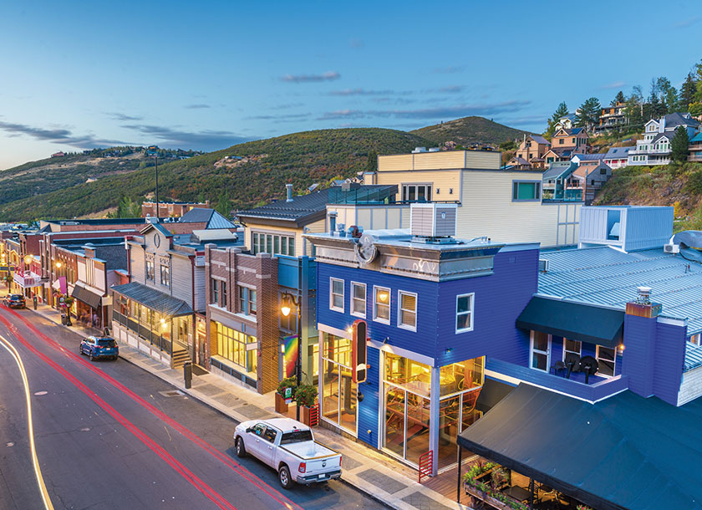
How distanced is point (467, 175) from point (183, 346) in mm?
22018

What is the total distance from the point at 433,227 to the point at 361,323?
191 inches

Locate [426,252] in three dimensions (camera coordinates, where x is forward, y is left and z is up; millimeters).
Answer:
(18984, -2766, 107)

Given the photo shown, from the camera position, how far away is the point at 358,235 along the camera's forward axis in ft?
75.6

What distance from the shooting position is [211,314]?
33062 mm

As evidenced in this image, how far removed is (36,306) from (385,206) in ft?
154

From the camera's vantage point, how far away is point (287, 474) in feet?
60.7

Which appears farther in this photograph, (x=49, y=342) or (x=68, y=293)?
(x=68, y=293)

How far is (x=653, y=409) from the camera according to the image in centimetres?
1722

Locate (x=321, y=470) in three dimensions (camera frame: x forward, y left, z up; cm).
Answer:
(1828, 104, -758)

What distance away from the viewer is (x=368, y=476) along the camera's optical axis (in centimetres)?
1964

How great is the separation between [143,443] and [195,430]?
2.40 meters

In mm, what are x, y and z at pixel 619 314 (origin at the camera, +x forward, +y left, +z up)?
(19906, -10302, -2291)

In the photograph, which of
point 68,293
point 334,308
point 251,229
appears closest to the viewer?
point 334,308

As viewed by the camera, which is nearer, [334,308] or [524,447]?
[524,447]

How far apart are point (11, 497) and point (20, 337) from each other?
101 ft

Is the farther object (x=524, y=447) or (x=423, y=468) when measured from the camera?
(x=423, y=468)

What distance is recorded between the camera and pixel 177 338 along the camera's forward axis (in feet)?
120

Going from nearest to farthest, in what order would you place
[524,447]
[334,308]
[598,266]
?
[524,447] → [334,308] → [598,266]

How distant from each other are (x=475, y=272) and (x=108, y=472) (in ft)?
52.3

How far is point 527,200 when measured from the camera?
112ft

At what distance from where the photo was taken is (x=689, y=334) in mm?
20094

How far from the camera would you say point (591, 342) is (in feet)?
65.3
